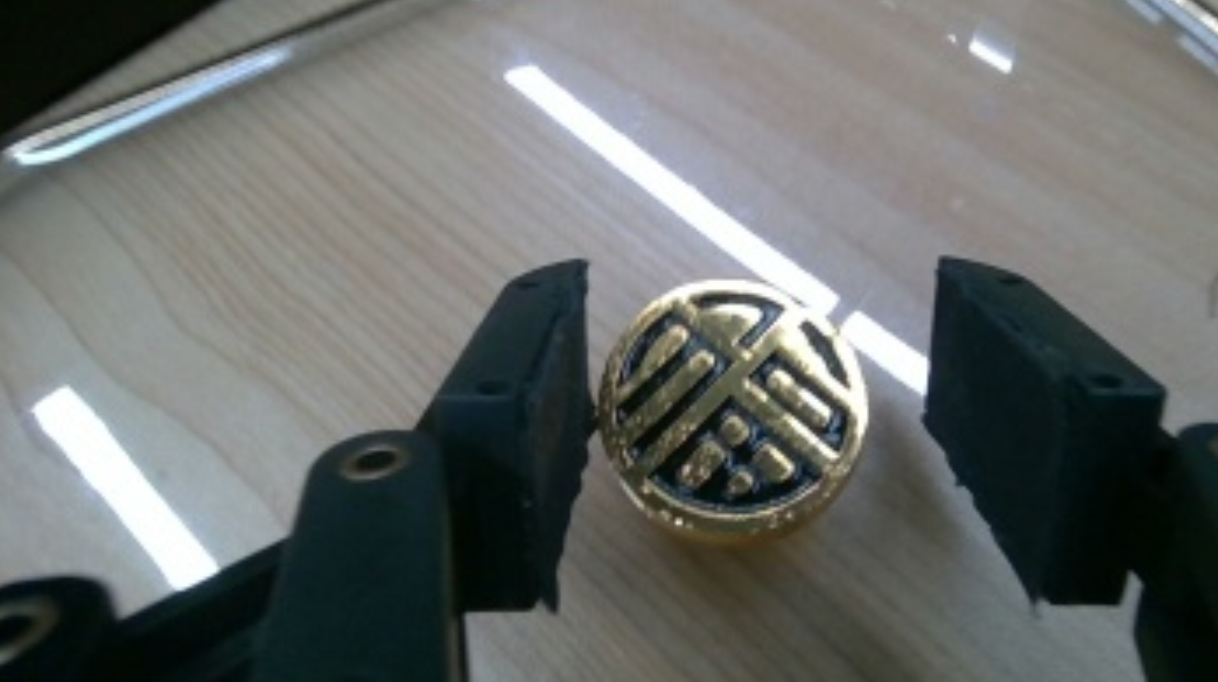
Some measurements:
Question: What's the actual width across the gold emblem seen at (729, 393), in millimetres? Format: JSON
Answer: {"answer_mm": 31}

